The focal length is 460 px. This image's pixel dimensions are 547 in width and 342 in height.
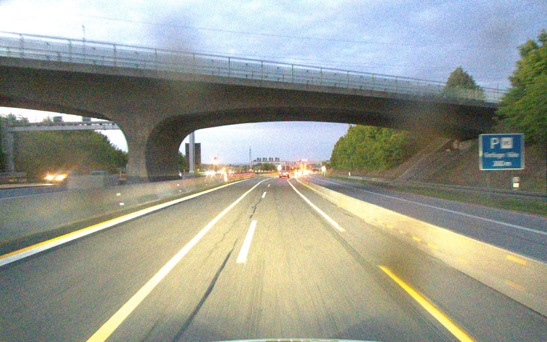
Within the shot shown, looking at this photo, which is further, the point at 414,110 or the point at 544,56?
the point at 414,110

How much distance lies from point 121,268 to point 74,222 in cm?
590

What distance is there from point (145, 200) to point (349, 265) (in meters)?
13.7

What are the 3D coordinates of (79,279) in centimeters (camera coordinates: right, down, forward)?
(-272, 145, 631)

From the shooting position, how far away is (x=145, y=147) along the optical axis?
30692mm

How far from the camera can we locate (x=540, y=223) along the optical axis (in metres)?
13.7

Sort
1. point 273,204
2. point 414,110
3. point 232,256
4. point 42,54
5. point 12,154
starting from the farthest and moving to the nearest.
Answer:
point 12,154 → point 414,110 → point 42,54 → point 273,204 → point 232,256

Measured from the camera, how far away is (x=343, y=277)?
6567 millimetres

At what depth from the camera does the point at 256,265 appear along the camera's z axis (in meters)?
7.34

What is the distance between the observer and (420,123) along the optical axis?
5096 cm

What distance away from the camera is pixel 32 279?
6322 millimetres

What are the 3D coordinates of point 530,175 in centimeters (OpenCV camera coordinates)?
(1523, 42, 2780)

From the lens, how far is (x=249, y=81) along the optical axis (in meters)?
31.8

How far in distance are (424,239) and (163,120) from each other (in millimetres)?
25189

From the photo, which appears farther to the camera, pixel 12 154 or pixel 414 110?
pixel 12 154

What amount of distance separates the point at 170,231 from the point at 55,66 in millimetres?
19625

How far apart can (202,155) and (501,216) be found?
43.3 meters

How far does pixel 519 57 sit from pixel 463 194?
17171mm

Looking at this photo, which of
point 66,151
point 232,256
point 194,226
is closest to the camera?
point 232,256

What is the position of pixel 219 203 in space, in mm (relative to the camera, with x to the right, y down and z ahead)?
(-2559, 1450, 20103)

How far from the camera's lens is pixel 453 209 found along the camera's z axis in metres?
17.9

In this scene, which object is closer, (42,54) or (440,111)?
(42,54)

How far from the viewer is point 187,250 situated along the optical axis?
28.2 ft
